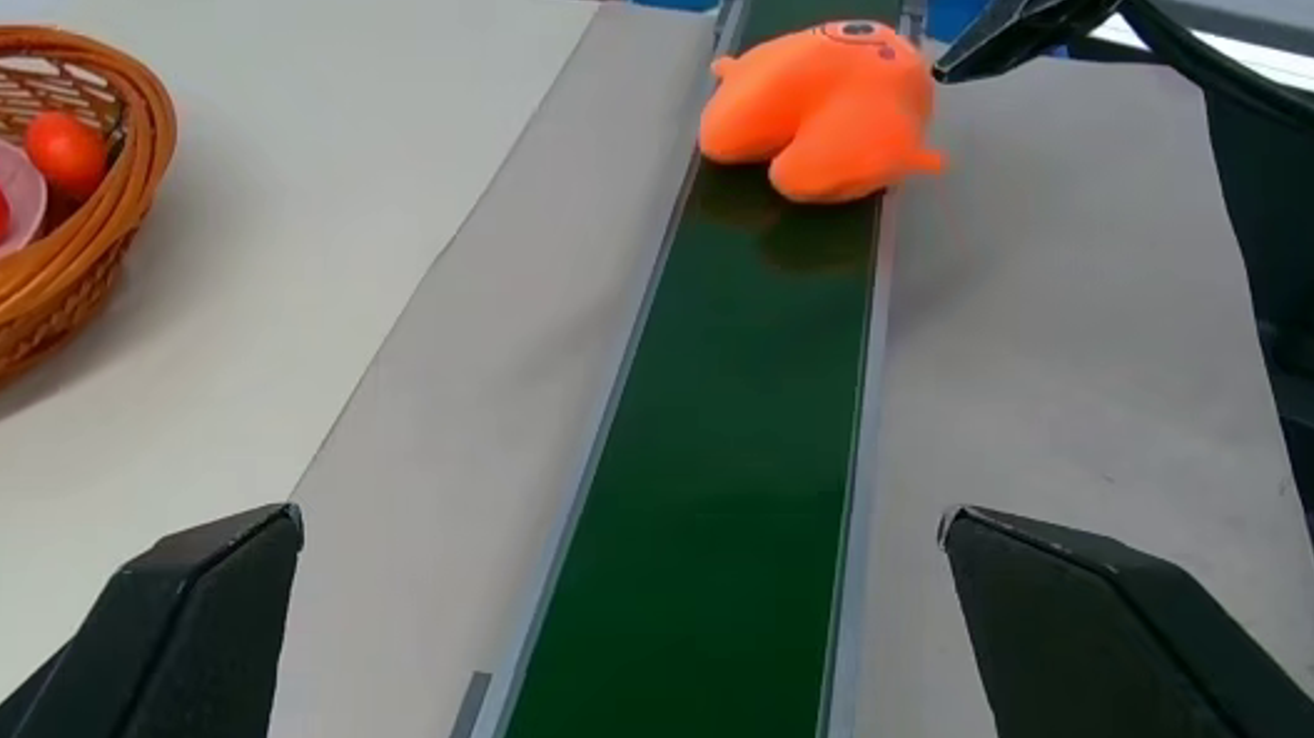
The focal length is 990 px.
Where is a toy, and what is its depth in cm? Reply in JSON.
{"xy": [826, 100], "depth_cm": 36.7}
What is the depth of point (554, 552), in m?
0.280
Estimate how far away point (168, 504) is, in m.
0.379
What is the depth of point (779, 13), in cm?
49.4
